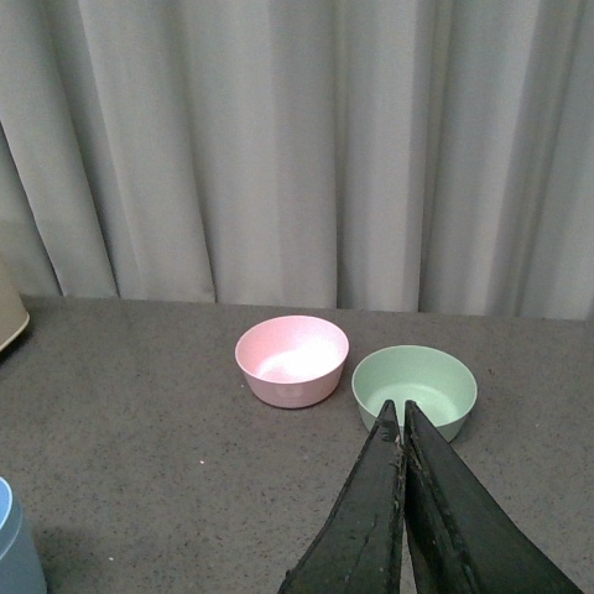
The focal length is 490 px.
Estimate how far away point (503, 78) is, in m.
0.537
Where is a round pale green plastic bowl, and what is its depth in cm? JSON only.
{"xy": [426, 376], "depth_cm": 52.1}
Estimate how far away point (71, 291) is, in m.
0.701
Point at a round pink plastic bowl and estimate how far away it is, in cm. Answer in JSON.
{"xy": [288, 355], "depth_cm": 57.8}
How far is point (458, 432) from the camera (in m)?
0.456
